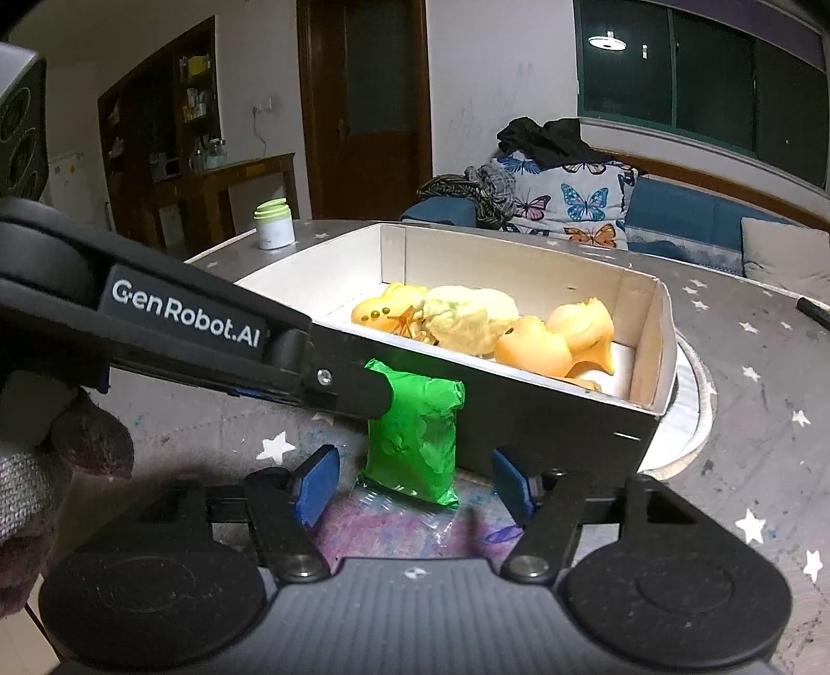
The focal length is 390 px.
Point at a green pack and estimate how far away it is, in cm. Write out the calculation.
Position in the image: (413, 439)
Endpoints: (369, 430), (455, 436)
Apparent size = sqrt((455 - 369)^2 + (436 - 430)^2) = 86 px
Physical size: about 3.9 cm
Distance = focal length * physical size / apparent size = 390 * 3.9 / 86 = 17.7 cm
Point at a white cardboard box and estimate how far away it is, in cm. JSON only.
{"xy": [560, 422], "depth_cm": 15.3}
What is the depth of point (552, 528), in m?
0.068
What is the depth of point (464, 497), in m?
0.190
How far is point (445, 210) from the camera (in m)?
1.345
